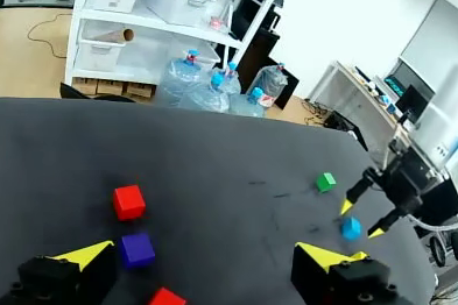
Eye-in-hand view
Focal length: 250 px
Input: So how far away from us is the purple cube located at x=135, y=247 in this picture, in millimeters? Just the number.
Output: 239
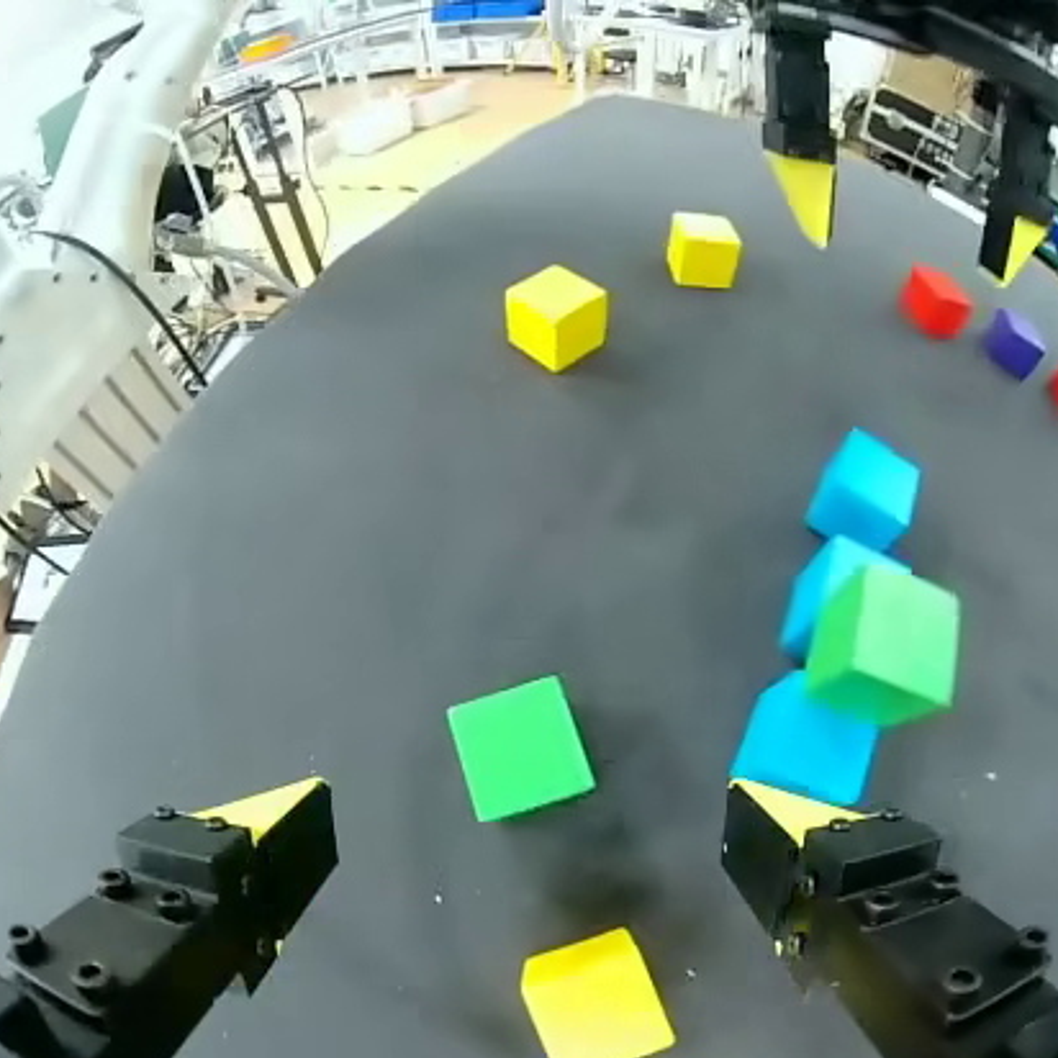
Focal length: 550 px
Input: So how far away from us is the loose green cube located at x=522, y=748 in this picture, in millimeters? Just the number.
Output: 128
